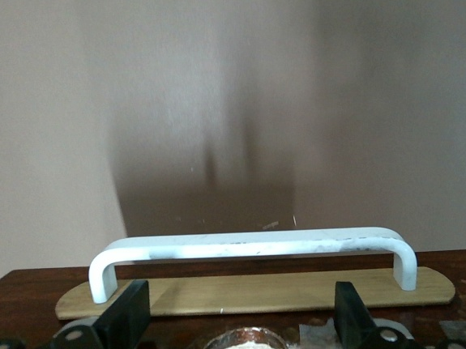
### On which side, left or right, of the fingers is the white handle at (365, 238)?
right

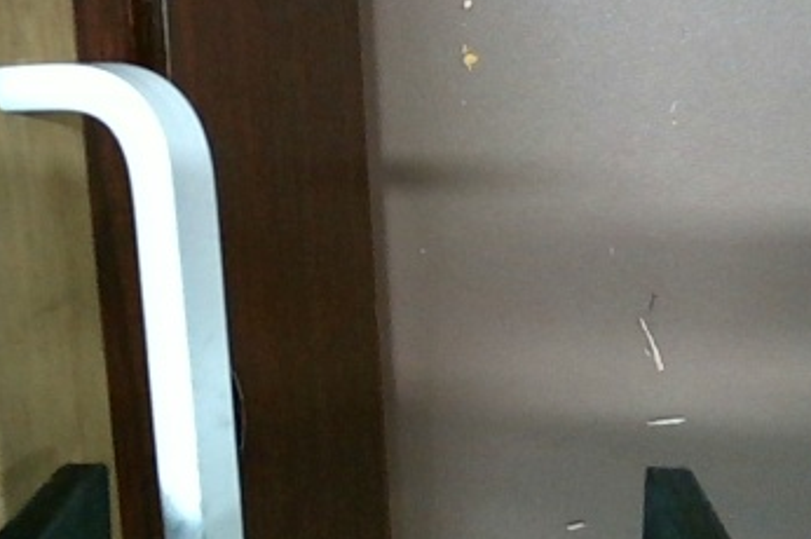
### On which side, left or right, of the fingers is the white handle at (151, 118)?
left

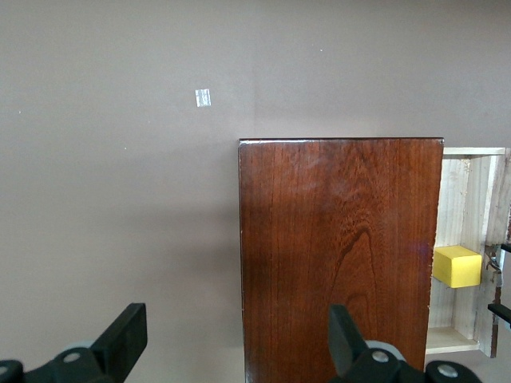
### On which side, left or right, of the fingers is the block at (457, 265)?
right

